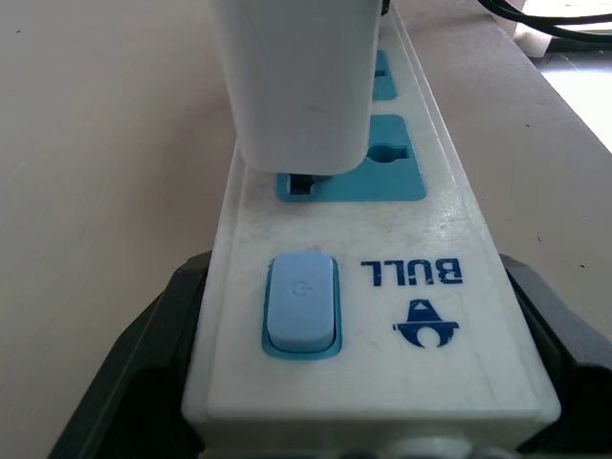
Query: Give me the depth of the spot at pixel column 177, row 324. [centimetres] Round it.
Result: 7 centimetres
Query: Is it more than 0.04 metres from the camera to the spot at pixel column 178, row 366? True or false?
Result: true
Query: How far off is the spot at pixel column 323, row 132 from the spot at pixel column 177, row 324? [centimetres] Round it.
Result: 4 centimetres
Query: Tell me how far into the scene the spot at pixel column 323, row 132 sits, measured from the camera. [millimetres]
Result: 69 millimetres
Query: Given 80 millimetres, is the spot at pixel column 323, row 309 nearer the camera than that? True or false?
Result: true
